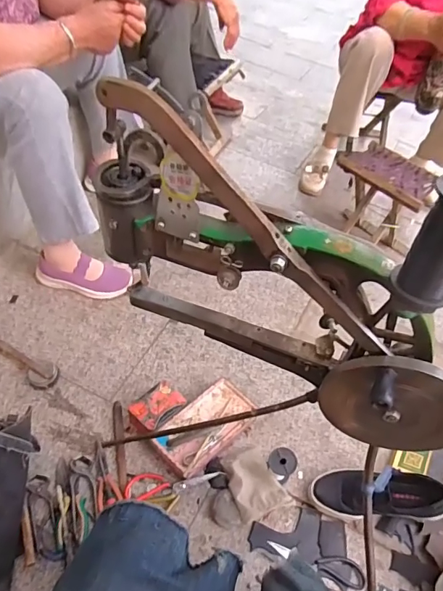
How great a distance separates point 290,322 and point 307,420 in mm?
300

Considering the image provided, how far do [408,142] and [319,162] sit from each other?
639 millimetres

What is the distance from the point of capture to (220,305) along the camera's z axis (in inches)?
49.05

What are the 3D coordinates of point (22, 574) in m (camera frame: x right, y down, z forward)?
(-0.376, 0.526, 0.741)

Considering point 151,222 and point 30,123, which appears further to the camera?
point 30,123

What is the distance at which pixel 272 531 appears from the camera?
2.741ft

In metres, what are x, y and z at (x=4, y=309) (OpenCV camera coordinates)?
(-0.592, 0.051, 1.212)

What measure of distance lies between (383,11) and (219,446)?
4.533ft

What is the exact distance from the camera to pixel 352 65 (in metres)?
1.549

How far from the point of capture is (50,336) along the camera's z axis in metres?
1.151

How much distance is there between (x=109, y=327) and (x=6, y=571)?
24.51 inches

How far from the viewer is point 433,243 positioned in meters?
0.375

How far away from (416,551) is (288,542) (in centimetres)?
26.3

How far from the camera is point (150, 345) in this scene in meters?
1.143

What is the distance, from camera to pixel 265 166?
187.6 centimetres

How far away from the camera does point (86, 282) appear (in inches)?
48.59

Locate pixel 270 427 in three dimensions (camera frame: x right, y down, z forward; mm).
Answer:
(115, 318, 999)

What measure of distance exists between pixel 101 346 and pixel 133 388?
15.9 centimetres

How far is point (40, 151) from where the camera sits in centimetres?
96.3

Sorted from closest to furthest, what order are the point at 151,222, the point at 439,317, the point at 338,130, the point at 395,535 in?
the point at 151,222, the point at 395,535, the point at 439,317, the point at 338,130

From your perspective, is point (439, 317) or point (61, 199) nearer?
point (61, 199)

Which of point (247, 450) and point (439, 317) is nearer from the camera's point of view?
point (247, 450)

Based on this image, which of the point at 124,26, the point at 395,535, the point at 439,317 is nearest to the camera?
the point at 395,535
